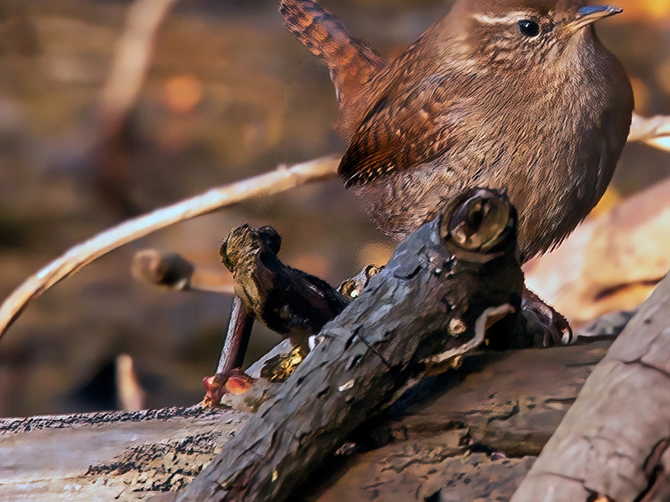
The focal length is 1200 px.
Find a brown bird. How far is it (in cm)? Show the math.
Position in the image: (481, 107)
Edges: (340, 100), (631, 112)
Apparent size = sqrt((631 - 340)**2 + (112 - 100)**2) = 291 px
True size ~ 6.5 cm
Distance = focal length * true size / apparent size = 1200 * 6.5 / 291 = 26.8 cm
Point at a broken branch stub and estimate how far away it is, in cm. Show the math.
Position in the image: (278, 285)
Edges: (227, 237), (322, 326)
Apparent size = sqrt((322 - 227)**2 + (326 - 237)**2) = 130 px
True size ~ 2.6 cm
Distance = focal length * true size / apparent size = 1200 * 2.6 / 130 = 24.0 cm
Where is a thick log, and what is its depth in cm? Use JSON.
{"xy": [359, 368], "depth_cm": 21.1}
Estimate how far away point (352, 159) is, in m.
0.30
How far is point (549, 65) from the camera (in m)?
0.27
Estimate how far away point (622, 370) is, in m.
0.19
